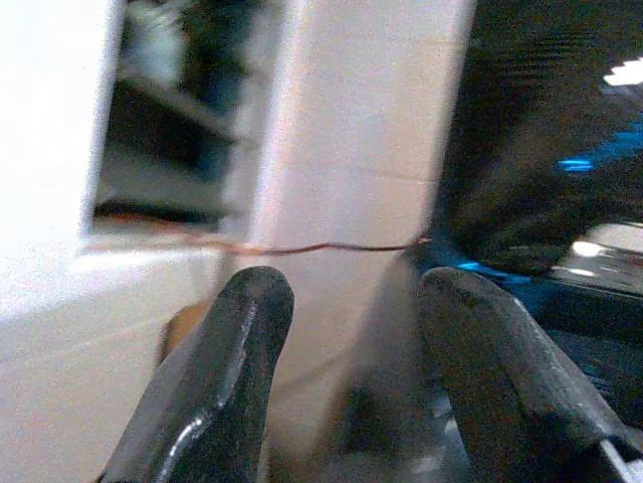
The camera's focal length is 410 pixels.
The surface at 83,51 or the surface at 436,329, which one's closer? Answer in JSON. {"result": "surface at 436,329"}
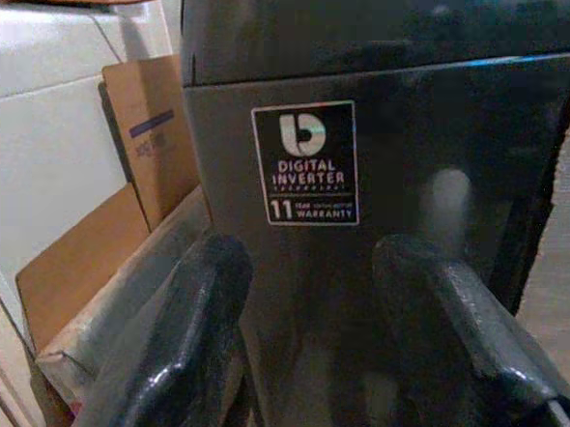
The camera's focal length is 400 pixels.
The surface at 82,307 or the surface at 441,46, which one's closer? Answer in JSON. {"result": "surface at 441,46"}
